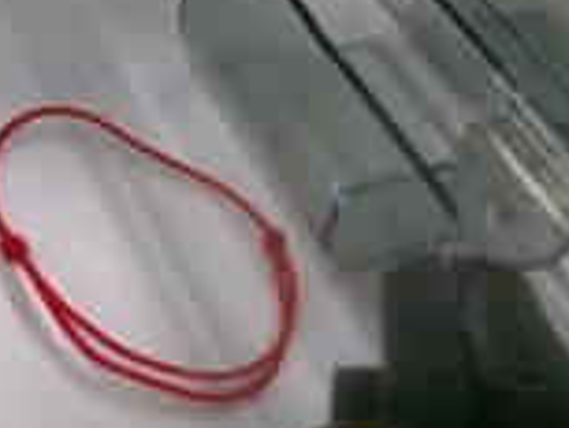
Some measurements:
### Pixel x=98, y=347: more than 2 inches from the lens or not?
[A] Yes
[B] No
[A] Yes

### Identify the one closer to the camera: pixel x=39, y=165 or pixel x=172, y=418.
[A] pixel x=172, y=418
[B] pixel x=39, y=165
[A] pixel x=172, y=418

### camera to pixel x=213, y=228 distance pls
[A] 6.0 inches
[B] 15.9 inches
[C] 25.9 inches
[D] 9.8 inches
[A] 6.0 inches

